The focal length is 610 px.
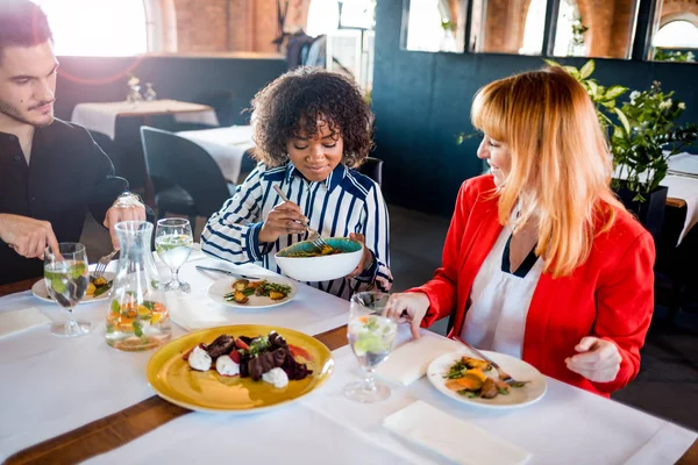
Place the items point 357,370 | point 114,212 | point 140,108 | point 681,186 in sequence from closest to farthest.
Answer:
point 357,370 → point 114,212 → point 681,186 → point 140,108

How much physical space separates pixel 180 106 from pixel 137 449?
488 cm

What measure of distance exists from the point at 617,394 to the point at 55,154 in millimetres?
2188

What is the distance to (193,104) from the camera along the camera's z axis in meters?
5.79

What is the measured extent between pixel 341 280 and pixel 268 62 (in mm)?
6071

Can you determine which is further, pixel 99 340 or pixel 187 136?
pixel 187 136

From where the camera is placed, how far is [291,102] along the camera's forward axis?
168 cm

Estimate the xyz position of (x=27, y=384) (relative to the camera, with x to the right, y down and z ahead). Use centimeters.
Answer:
(-52, 24, 99)

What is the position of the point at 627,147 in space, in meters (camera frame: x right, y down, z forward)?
(1.15, -0.35, 2.54)

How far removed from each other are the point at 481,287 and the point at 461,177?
3539mm

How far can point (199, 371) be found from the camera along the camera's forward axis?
1022mm

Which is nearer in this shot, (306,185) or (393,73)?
(306,185)

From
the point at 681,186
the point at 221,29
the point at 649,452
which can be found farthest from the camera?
the point at 221,29

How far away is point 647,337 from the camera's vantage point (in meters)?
2.93

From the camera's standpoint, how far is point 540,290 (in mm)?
1276

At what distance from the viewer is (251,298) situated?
1371 millimetres

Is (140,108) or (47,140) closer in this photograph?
(47,140)

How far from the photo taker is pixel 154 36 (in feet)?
24.4

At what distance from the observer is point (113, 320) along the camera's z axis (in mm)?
1113

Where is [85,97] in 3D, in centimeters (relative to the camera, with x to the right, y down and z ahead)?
(-251, -129, 584)

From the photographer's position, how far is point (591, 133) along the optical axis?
122cm

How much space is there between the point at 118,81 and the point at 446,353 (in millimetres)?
5776

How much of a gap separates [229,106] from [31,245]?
4854mm
